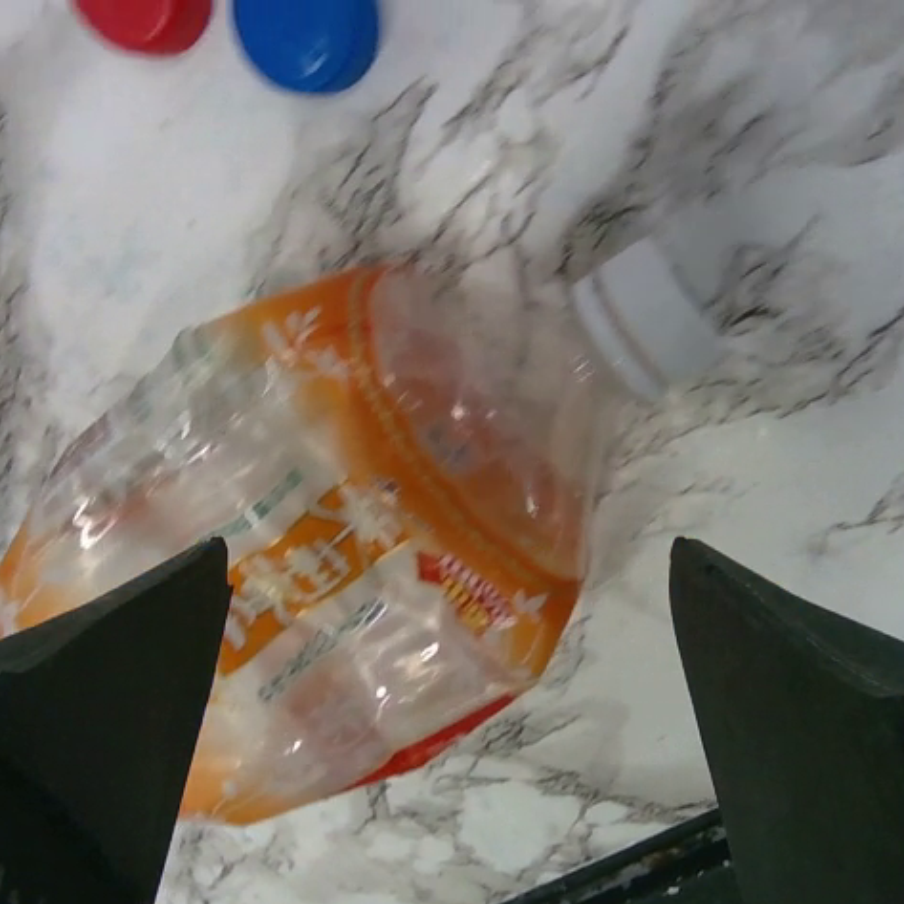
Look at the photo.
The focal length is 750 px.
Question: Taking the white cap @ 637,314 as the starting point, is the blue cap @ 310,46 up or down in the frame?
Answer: up

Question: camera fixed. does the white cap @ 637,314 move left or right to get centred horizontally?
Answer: left

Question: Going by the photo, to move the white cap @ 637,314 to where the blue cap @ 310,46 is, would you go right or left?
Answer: left

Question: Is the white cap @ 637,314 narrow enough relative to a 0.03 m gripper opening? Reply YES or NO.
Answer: YES

